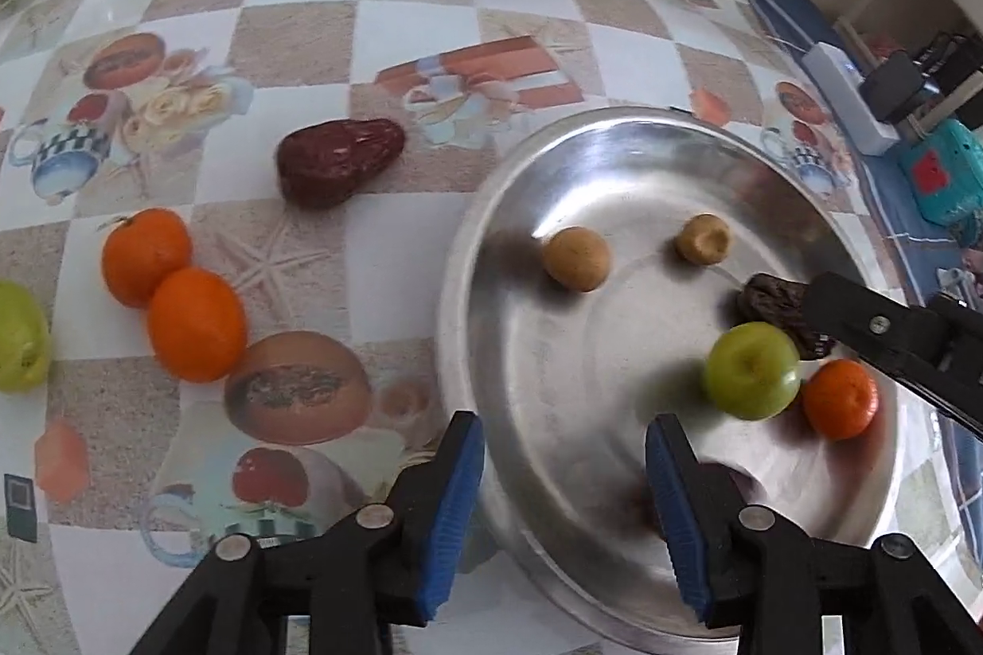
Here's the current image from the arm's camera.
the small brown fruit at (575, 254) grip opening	2.6 cm
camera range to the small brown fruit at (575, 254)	18.4 cm
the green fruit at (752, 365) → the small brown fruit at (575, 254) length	8.1 cm
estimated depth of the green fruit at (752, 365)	17.9 cm
